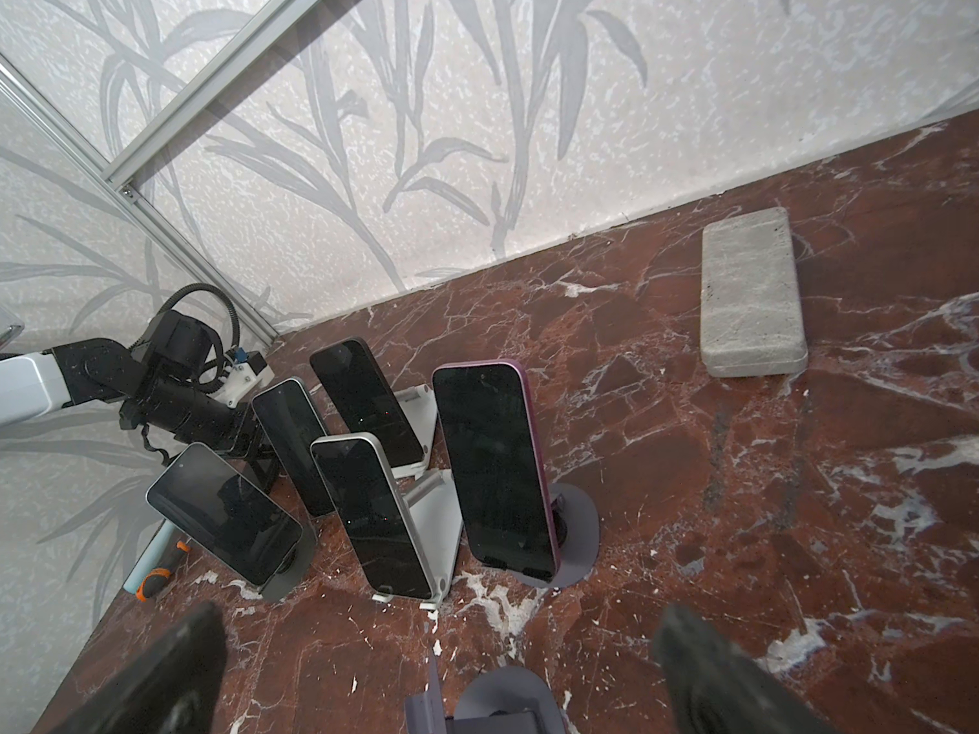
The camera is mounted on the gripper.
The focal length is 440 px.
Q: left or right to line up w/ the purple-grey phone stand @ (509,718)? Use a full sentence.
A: For alignment with the purple-grey phone stand @ (509,718), the direction of travel is right.
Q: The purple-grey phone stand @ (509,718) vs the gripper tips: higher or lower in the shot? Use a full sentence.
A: The purple-grey phone stand @ (509,718) is lower in the shot.
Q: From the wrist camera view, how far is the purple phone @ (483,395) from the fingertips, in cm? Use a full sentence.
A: Right now, the purple phone @ (483,395) is 19.6 cm from the gripper tips.
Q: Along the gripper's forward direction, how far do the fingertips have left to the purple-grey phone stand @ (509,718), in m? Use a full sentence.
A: In the pointing direction, the distance still to close between the jaws and the purple-grey phone stand @ (509,718) is 0.092 m.
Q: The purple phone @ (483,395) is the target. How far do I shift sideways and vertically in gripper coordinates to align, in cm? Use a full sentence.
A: The sideways and vertical offset from the gripper's axis to the purple phone @ (483,395) is 2.8 cm to the right and 5.2 cm down.
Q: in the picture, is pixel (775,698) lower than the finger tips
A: Yes.
